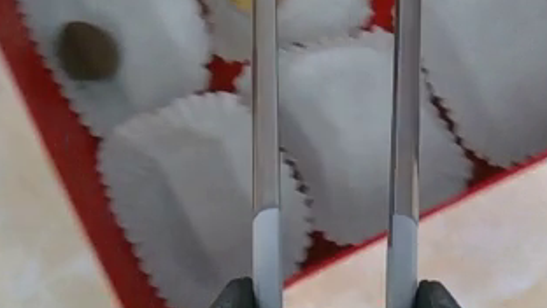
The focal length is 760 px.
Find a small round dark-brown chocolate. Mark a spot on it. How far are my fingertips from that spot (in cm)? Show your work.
Where the fingertips would meet: pixel (343, 296), depth ≈ 14.9 cm
Small round dark-brown chocolate: pixel (86, 46), depth ≈ 30.8 cm
Forward = object depth - fingertip depth = 30.8 - 14.9 = 15.9 cm
Right of the fingertips ≈ -10.9 cm
Down from the fingertips ≈ -8.0 cm
Straight-line distance = √(forward² + right² + down²) = √(15.9² + (-10.9)² + (-8.0)²) = 20.9 cm
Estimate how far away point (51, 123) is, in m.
0.276
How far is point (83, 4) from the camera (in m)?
0.317
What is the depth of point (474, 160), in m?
0.295
